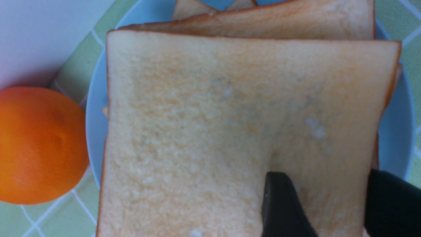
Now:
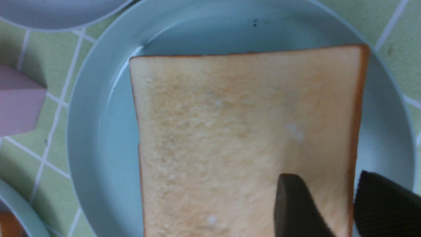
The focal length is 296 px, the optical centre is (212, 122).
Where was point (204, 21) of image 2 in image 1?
out of view
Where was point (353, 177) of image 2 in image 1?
on the gripper
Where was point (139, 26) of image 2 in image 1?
out of view
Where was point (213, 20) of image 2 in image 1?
out of view
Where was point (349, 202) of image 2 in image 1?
on the gripper
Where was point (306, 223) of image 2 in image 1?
on the gripper
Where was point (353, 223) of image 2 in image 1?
on the gripper
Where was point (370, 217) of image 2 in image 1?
on the gripper
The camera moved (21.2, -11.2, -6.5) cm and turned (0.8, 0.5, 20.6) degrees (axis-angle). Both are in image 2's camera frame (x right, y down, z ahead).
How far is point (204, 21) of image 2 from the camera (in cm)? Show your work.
In image 1: out of view, so can't triangulate
Depth by eye ≈ 16.8 cm
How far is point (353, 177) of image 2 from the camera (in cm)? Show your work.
In image 1: it moves with the camera, so can't triangulate
Depth by eye ≈ 11.5 cm
